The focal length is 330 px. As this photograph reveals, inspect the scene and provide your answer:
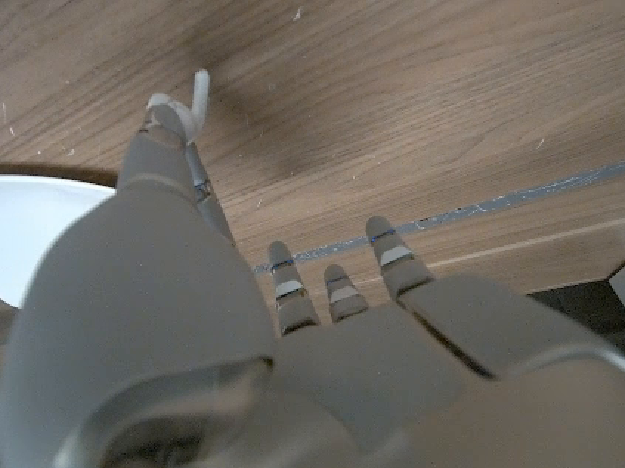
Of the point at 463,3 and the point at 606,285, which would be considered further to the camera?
the point at 606,285

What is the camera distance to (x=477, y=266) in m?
0.44

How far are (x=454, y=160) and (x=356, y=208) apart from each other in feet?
0.28

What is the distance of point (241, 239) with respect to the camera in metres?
0.33

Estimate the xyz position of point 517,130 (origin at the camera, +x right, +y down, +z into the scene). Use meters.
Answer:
(0.146, -0.068, 0.268)

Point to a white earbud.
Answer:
(200,99)

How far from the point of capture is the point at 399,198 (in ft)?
1.02

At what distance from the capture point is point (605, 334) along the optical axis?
530 mm

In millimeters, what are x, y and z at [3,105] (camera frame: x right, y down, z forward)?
(-190, -73, 179)

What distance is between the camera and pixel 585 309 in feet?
1.79

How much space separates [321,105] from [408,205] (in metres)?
0.14

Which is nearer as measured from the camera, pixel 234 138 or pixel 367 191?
pixel 234 138

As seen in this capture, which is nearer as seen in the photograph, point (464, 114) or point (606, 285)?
point (464, 114)

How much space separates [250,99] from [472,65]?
135mm

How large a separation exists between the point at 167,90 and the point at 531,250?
42.1 cm

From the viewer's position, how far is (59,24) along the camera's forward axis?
155 millimetres

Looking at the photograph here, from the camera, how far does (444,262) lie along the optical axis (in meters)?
0.42

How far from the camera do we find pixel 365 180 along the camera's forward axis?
0.29 meters
